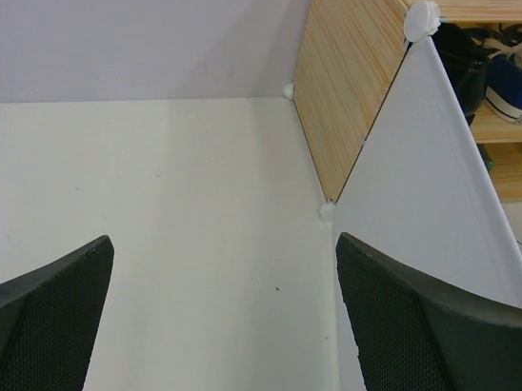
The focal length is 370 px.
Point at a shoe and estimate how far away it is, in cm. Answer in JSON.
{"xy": [465, 60], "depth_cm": 42.8}
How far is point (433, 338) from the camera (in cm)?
7.8
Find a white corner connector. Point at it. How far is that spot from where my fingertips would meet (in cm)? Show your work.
Where the fingertips would meet: pixel (222, 242), depth: about 14.9 cm
White corner connector: pixel (423, 18), depth: about 33.6 cm
Forward = object depth - fingertip depth = 33.6 - 14.9 = 18.7 cm
Right of the fingertips: about 18.1 cm
Down from the fingertips: about -18.0 cm
Distance = sqrt(forward^2 + right^2 + down^2) = sqrt(18.7^2 + 18.1^2 + (-18.0)^2) = 31.6 cm
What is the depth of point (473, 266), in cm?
22.6
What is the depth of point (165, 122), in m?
0.708
